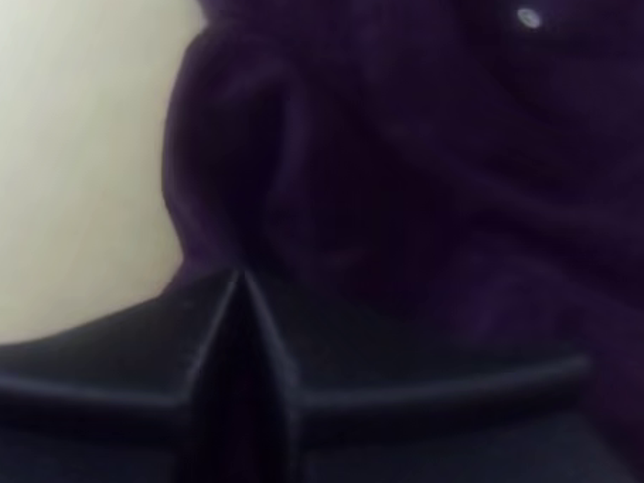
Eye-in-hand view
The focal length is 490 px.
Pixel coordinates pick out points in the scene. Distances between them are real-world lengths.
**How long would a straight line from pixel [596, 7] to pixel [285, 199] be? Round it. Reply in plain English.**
Looks like 6 inches.

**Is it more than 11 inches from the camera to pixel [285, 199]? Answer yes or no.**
No

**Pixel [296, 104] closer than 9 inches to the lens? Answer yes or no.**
Yes

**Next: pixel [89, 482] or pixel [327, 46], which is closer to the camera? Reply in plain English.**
Should be pixel [89, 482].

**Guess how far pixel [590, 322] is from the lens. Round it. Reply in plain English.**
It's about 4 inches away.

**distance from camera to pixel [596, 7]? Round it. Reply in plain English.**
It's about 6 inches away.

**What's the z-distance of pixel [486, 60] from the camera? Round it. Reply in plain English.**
6 inches.

